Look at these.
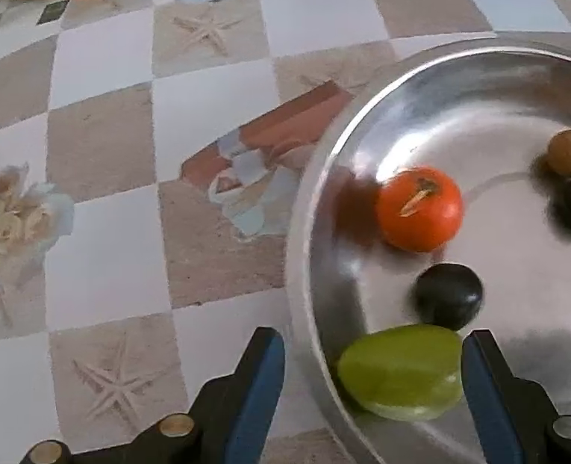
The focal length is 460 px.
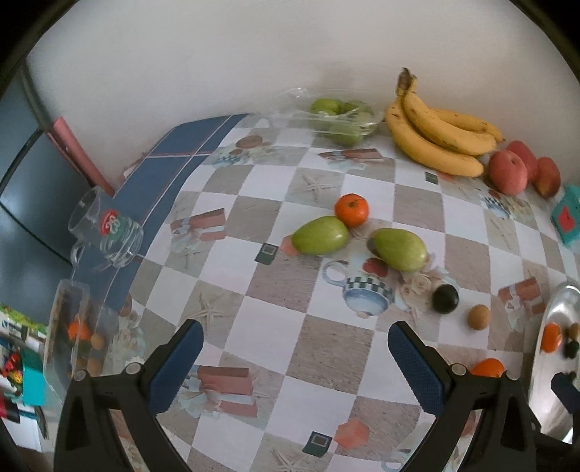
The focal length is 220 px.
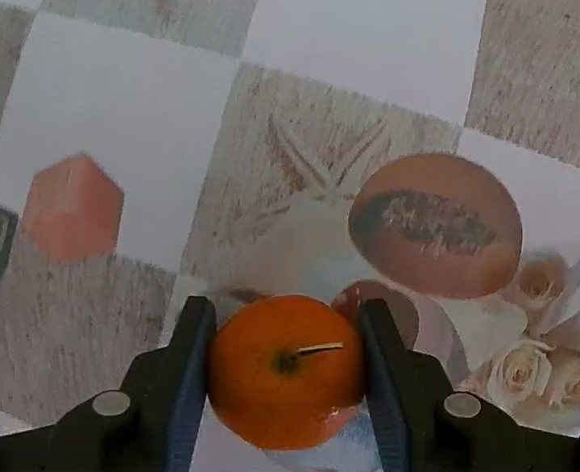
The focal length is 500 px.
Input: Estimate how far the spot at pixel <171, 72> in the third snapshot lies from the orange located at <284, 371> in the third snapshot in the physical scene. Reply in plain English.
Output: Roughly 7.8 centimetres.
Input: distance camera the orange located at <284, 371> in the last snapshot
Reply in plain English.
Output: Its depth is about 9.6 centimetres.
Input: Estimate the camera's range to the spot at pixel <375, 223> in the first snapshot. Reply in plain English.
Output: It's about 20.1 centimetres away.
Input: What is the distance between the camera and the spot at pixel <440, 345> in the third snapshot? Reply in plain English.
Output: It's 12.5 centimetres away.
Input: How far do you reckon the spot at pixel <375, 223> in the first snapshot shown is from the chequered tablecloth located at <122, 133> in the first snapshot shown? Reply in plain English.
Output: They're about 13.9 centimetres apart.
